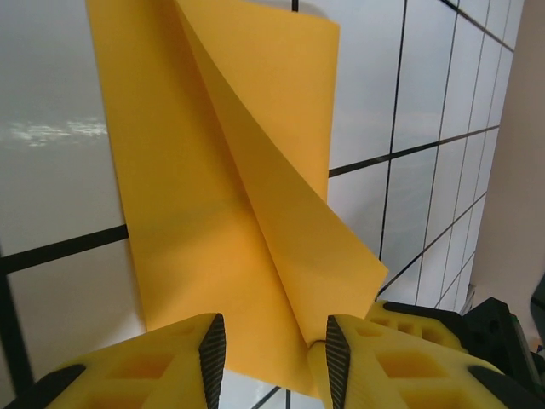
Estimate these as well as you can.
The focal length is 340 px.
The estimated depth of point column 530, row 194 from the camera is 55.2 cm.
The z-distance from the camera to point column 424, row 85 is 23.2 cm.
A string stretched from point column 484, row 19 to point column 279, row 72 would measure 30.8 cm.
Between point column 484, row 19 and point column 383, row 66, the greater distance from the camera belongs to point column 484, row 19.
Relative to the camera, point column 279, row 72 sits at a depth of 12.0 cm.
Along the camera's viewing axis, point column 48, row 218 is 7.5 cm out.
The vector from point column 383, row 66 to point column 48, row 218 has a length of 17.2 cm.
